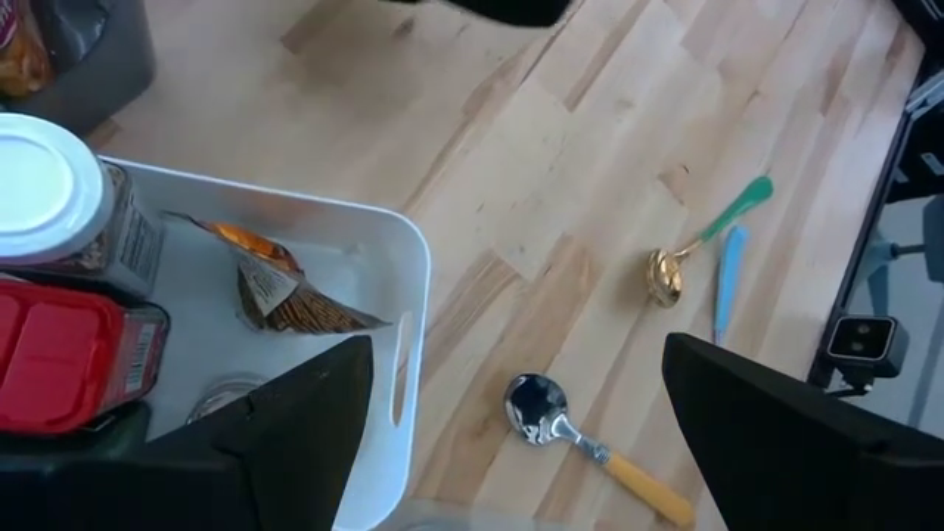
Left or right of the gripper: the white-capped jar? Left.
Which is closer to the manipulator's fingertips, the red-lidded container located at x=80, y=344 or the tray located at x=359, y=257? The red-lidded container.
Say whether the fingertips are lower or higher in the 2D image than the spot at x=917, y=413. Higher.
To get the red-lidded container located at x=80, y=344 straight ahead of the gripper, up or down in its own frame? Down.
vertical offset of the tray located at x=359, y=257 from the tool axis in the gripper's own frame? 3.5 centimeters down.
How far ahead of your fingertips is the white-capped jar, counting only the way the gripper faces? 4.5 centimeters.
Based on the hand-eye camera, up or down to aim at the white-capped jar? Up.
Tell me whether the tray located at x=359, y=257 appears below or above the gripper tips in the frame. Above.
